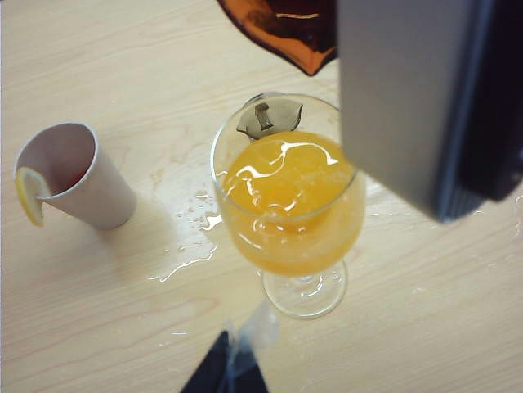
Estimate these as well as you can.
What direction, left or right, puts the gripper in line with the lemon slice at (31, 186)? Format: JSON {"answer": "left"}
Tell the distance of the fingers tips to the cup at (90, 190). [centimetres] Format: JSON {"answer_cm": 26.1}
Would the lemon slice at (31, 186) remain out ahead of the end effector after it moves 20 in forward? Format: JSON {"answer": false}
